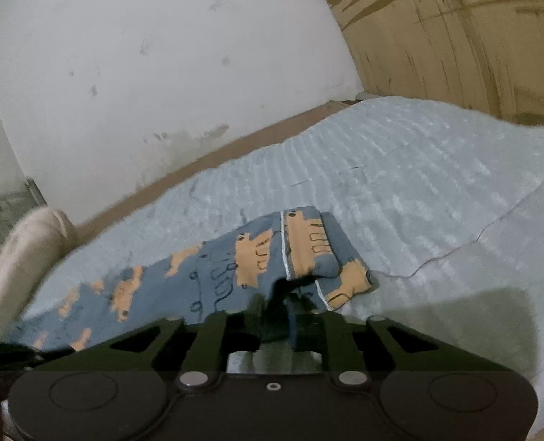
Input: Of the two, the surface at (214,170) and the surface at (213,77), which one is farther back? Reply in plain English.
Output: Ranking the surface at (214,170) and the surface at (213,77) by depth, the farther comes out as the surface at (213,77).
Input: What's the 3D distance the surface at (490,184) to the surface at (90,103)? Reply in plain English.
Output: The distance separating the surface at (490,184) and the surface at (90,103) is roughly 1.83 meters.
Input: Camera-to-surface at (184,104) range? Reply in plain English.
Output: In this image, the depth of the surface at (184,104) is roughly 1.32 meters.
Input: Depth to the surface at (81,101), please. Reply in plain English.
Output: The photo places the surface at (81,101) at a depth of 1.26 meters.
